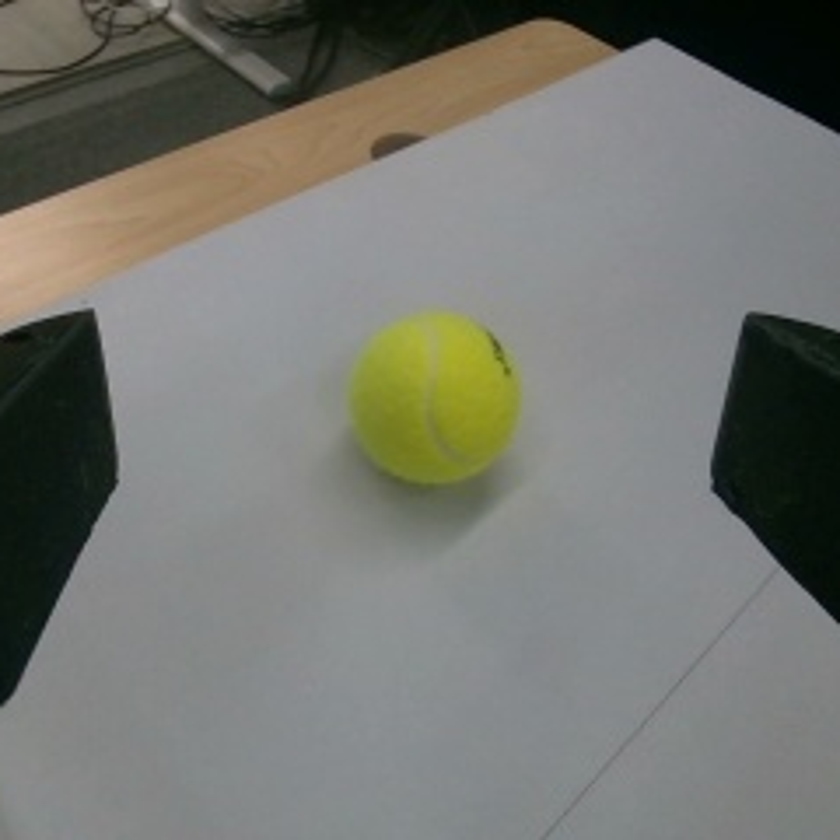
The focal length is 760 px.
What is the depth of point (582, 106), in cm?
51.7
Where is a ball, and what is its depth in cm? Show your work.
Position in the image: (435, 397)
Edges: (435, 313), (435, 484)
Size in the image = 484 − 313 = 171 px
Physical size ≈ 6.3 cm
Depth = focal length × physical size / size in the image = 760 × 6.3 / 171 = 28.0 cm
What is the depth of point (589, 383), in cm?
35.3
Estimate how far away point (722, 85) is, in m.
0.56
